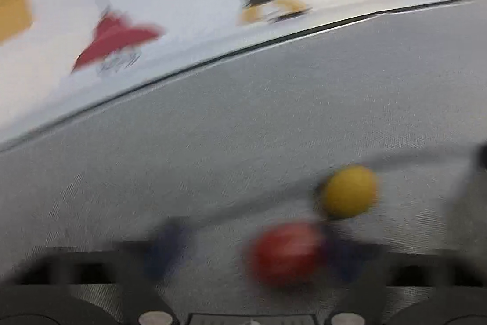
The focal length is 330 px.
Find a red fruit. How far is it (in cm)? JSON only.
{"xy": [286, 259], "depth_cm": 13.3}
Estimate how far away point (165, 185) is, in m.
0.171
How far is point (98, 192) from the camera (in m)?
0.169
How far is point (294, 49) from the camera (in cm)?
23.0
